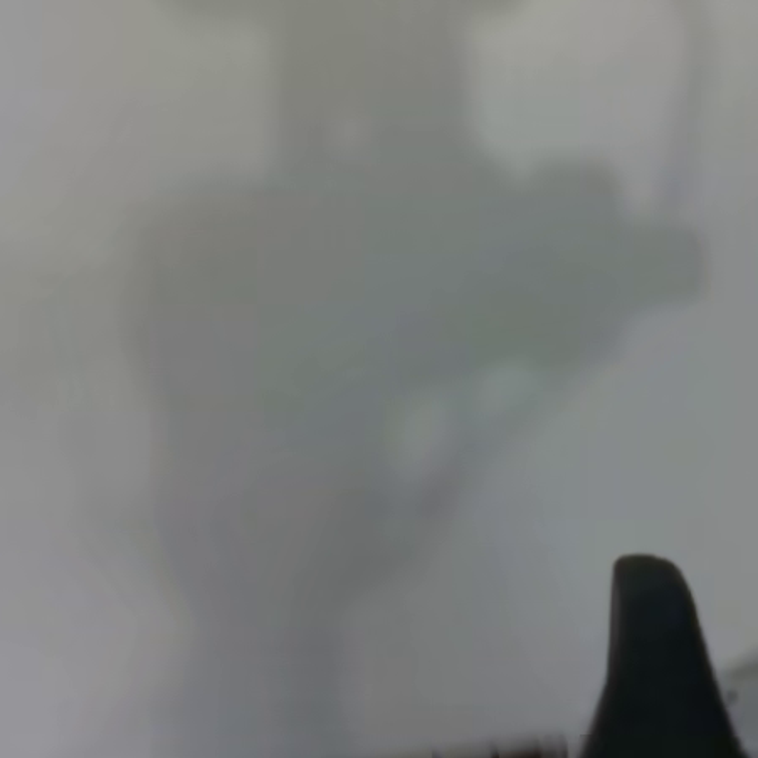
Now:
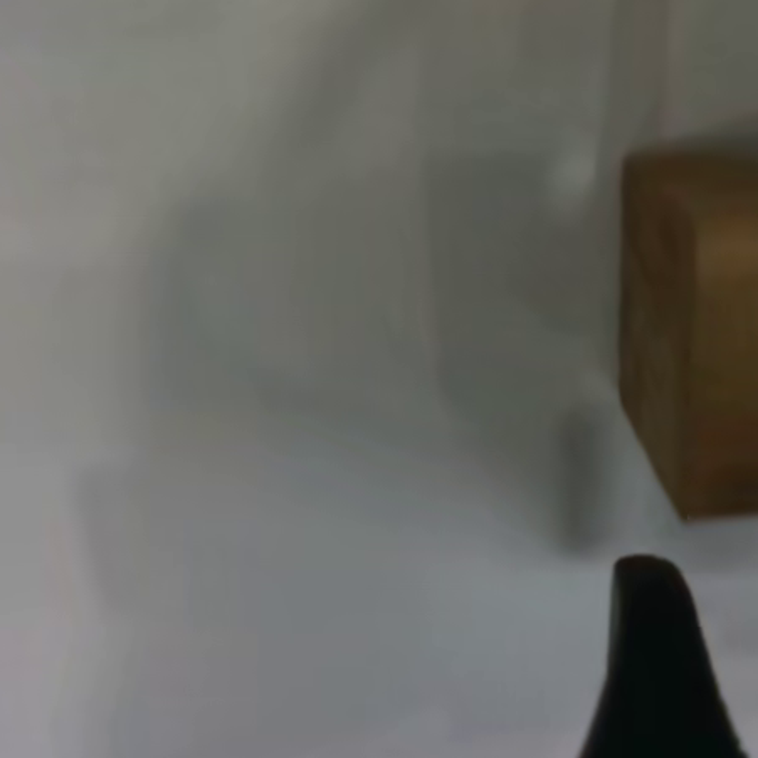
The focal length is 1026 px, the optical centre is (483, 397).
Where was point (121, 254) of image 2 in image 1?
out of view
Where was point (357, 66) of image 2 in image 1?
out of view
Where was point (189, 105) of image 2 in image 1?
out of view
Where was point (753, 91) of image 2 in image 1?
out of view
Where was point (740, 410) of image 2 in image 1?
out of view
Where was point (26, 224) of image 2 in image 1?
out of view
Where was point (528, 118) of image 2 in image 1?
out of view
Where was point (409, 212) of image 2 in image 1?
out of view
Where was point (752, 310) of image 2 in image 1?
out of view
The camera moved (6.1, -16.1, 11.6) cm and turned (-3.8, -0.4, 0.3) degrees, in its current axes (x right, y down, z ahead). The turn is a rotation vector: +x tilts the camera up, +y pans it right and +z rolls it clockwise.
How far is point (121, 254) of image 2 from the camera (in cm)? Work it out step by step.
In image 1: out of view, so can't triangulate
Depth ~ 13.0 cm
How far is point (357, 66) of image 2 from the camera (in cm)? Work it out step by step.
In image 1: out of view, so can't triangulate
Depth ~ 12.3 cm
